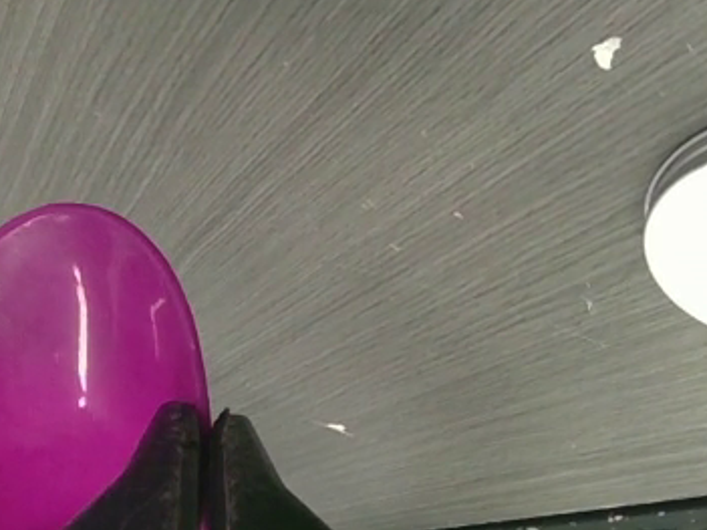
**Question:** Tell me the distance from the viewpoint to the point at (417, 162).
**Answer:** 29.7 centimetres

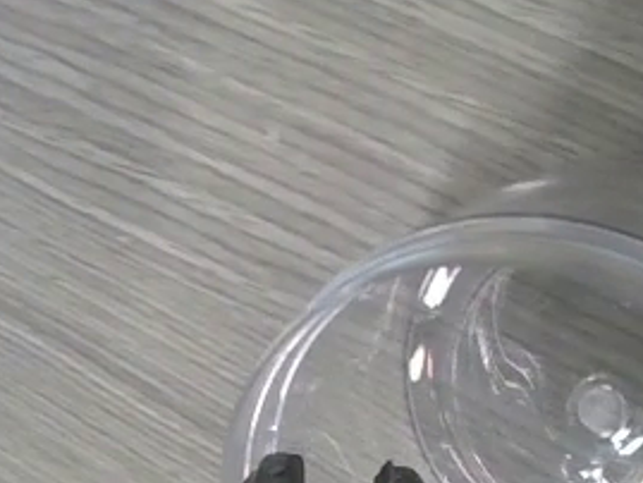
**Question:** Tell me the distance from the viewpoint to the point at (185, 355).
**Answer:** 21.8 centimetres

